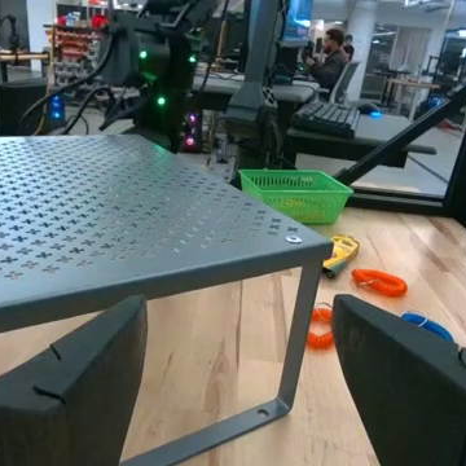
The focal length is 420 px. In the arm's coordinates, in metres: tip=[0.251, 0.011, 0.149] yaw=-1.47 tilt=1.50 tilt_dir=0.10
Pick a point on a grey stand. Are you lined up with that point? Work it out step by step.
Grey stand: pixel (97, 221)
Going straight down, the gripper lands: below the image
Error right in the image ≈ -0.069 m
Error up in the image ≈ 0.125 m
Image right, in the arm's axes = (cos(yaw), sin(yaw)) = (cos(-1.47), sin(-1.47)) = (0.101, -0.995)
Image up, in the arm's axes = (-sin(yaw), cos(yaw)) = (0.995, 0.101)
Move = error right · image right + error up · image up = -0.069 · (0.101, -0.995) + 0.125 · (0.995, 0.101) = (0.117, 0.081) m
Goal = tip + move = (0.251, 0.011) + (0.117, 0.081) = (0.368, 0.092) m
Length of the move = √(0.117² + 0.081²) = 0.142 m
Lined up (within 0.02 m)? 0.142 ≥ 0.02, so no
